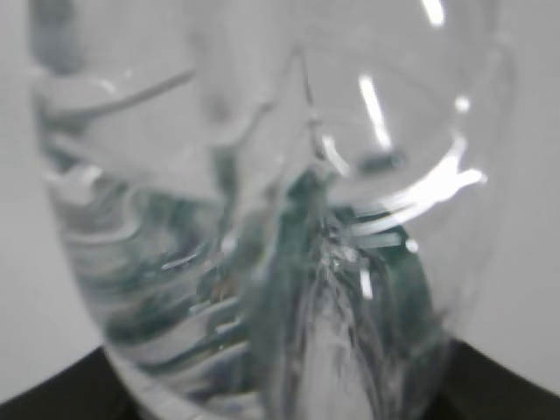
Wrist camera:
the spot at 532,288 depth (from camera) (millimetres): 301
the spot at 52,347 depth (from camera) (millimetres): 320
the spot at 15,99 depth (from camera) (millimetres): 303
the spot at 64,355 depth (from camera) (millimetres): 328
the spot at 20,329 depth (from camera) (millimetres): 296
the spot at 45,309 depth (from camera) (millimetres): 317
